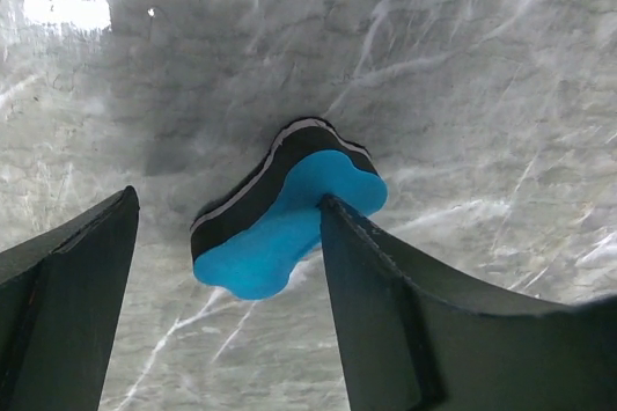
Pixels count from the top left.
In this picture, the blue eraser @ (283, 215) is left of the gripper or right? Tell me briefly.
The answer is right.
